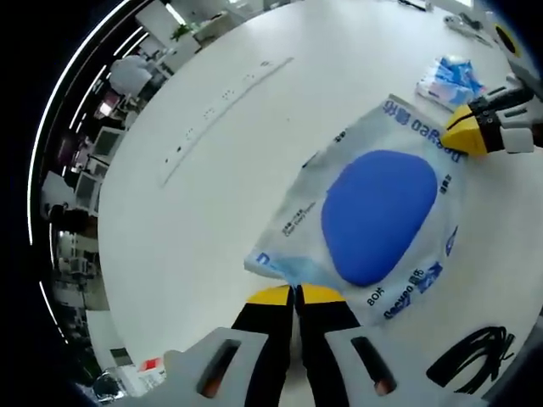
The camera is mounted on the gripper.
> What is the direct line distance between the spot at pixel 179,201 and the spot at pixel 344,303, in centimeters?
22.0 cm.
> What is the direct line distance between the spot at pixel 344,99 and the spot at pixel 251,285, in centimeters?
20.9 cm.
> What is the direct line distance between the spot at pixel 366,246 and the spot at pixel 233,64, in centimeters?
41.1 cm.
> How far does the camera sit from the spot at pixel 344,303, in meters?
0.077 m.
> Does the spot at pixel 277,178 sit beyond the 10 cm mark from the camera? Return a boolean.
True
